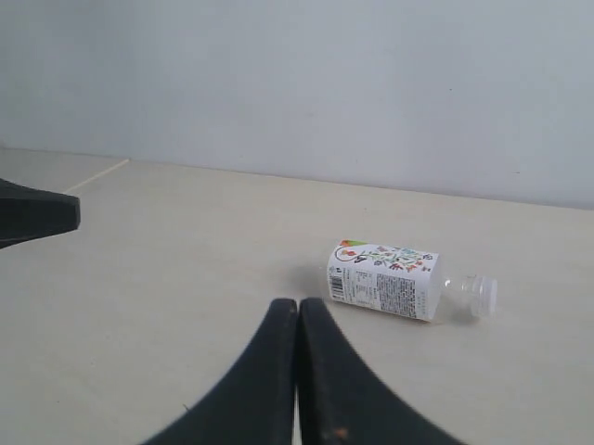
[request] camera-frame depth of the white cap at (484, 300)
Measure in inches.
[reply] 17.5 inches
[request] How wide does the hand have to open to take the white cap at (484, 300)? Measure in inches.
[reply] 0.9 inches
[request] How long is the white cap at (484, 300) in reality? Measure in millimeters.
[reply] 39 millimeters
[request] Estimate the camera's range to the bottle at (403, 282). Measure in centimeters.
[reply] 46.6 centimeters
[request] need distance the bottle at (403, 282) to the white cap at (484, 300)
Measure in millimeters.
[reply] 77 millimeters
